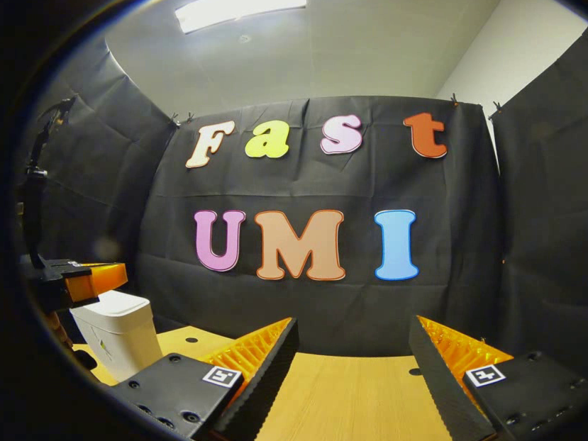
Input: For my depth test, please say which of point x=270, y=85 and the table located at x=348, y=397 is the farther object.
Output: Point x=270, y=85.
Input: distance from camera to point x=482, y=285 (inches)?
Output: 25.6 in.
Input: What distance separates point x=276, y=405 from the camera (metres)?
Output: 0.439 m.
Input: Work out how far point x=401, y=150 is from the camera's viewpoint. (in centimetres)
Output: 92.1 cm.
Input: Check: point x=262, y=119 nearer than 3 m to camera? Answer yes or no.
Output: Yes.
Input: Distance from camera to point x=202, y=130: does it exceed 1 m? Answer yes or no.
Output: Yes.
